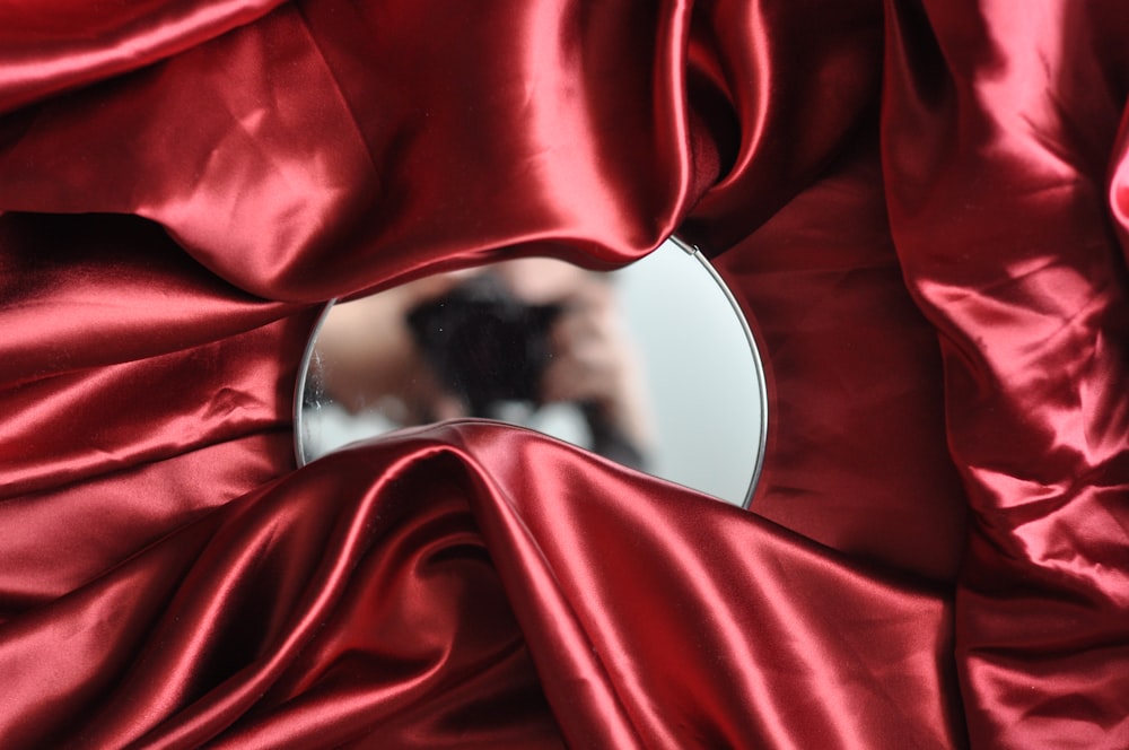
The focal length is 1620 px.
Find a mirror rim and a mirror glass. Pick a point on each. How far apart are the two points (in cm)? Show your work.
Mirror rim: at (712, 275), depth ≈ 55.2 cm
Mirror glass: at (552, 366), depth ≈ 54.6 cm
Difference across the image ≈ 6.3 cm
Depth difference = 55.2 - 54.6 = 0.6 cm
Total distance = √(difference across the image² + depth difference²) = √(6.3² + 0.6²) = 6.3 cm
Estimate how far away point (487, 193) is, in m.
0.517
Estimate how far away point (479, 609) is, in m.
0.520
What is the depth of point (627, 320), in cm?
54.8
